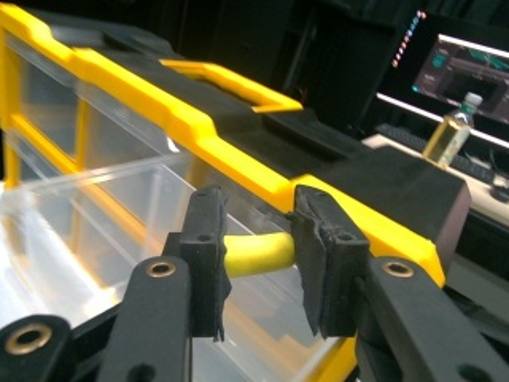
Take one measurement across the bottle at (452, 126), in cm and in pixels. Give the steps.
Real span: about 9.1 cm
Edge pixels: (442, 120), (467, 137)
Span in the image = sqrt((467 - 442)^2 + (137 - 120)^2) = 30 px
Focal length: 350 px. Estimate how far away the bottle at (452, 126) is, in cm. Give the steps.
Depth = focal length * real span / span in the image = 350 * 9.1 / 30 = 106.2 cm
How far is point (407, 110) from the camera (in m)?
1.392
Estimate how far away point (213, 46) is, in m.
1.271
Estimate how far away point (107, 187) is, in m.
0.163
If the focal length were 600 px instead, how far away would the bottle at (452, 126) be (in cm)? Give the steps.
Depth = focal length * real span / span in the image = 600 * 9.1 / 30 = 182.0 cm
